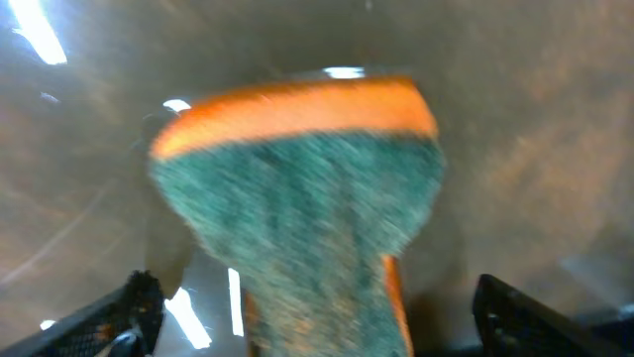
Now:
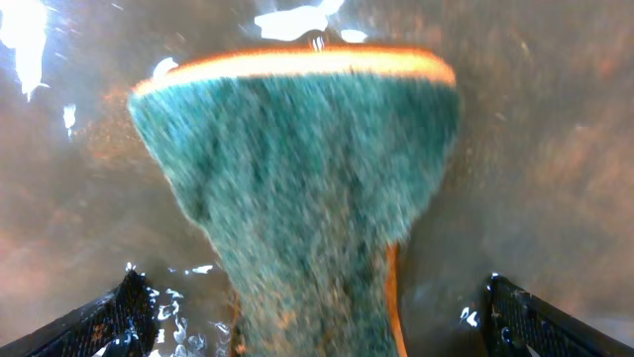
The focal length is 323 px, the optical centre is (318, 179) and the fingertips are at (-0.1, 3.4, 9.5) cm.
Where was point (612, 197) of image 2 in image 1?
[549, 200]
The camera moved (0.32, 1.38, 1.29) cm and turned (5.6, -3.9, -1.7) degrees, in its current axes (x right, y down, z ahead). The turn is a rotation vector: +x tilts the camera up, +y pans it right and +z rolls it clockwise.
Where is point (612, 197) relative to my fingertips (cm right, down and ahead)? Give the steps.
Match in image 1: (549, 200)
Lens distortion: small
With the camera's turn undone = (549, 200) rotated by (-5.6, 3.9, 1.7) degrees = (586, 242)
Parallax in y = 242 - 197 = 45 px
Pixels from centre = 242 - 179 = 63 px
Depth = (focal length * move down - pixels from centre * move ahead) / parallax = (323 * 1.38 - 63 * 1.29) / 45 = (445.74 - 81.27) / 45 = 364.47 / 45 = 8.1 cm
Right of the camera = (x - centre x) * depth / focal length = (612 - 318) * 8.1 / 323 = 7.4 cm
Down from the camera = (y - centre y) * depth / focal length = (197 - 179) * 8.1 / 323 = 0.5 cm
From the fingertips = (right, down, depth) - fingertips = (7.4, 0.5, 8.1) - (-0.1, 3.4, 9.5) = (7.5, -2.9, -1.4) cm
Between the fingers? no
